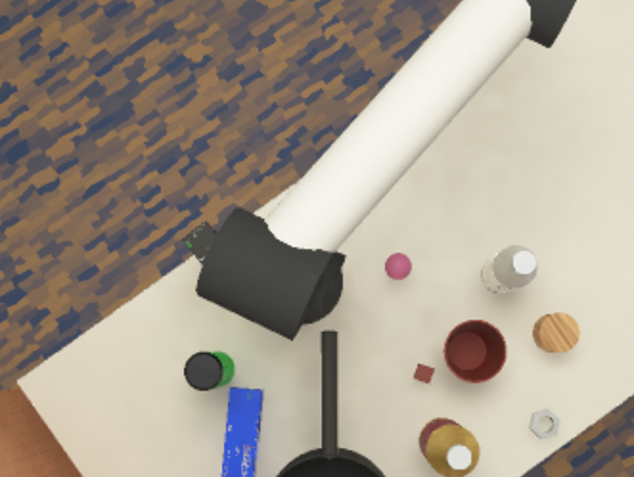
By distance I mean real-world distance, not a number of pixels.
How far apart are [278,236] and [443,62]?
23.7 centimetres

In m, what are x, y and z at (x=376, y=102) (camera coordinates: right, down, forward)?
(0.059, -0.134, 0.903)

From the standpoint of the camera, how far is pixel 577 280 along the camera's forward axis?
132.8 cm

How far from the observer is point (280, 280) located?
2.766 feet

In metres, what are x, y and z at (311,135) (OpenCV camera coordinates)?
(-0.013, -0.248, 2.203)

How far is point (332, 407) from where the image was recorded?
119.3 cm

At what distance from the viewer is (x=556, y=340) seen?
1.270m

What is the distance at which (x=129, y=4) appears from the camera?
2.256m

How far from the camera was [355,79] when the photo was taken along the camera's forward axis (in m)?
2.216

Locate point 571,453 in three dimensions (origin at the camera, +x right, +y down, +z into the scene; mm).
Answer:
(607, 510, 2089)

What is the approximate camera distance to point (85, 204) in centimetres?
220.0

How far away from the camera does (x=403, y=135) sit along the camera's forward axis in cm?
88.5

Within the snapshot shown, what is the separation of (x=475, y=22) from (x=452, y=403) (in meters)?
0.614

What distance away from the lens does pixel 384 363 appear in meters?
1.322
